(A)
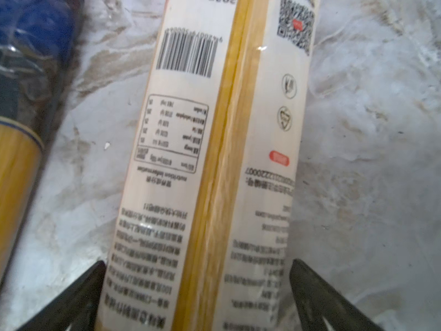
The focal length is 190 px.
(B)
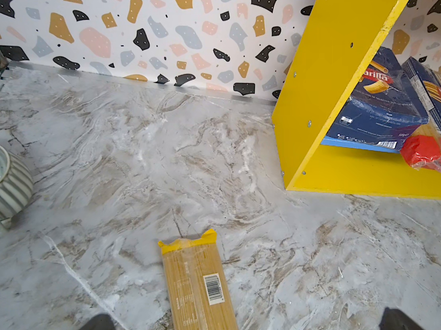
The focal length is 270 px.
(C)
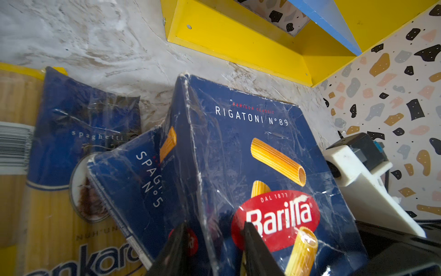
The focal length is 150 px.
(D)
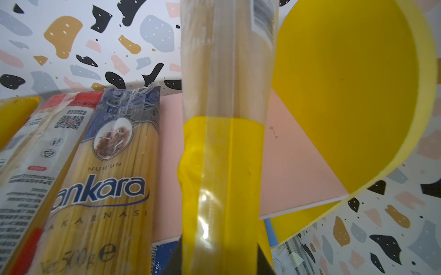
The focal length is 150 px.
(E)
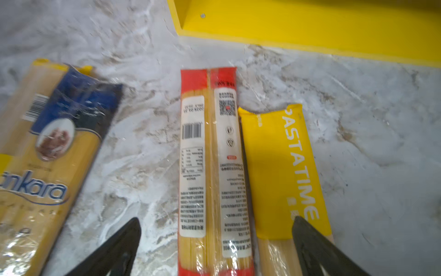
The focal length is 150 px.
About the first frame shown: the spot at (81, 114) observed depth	10 centimeters
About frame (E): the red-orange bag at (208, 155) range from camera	19 centimeters
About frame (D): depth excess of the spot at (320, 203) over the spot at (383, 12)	4 centimeters
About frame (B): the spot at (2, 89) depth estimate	56 centimeters
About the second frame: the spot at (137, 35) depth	59 centimeters
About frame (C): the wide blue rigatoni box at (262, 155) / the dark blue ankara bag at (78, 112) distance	17 centimeters
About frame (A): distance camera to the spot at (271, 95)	9 centimeters
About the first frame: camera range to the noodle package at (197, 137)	8 centimeters
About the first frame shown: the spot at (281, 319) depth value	11 centimeters
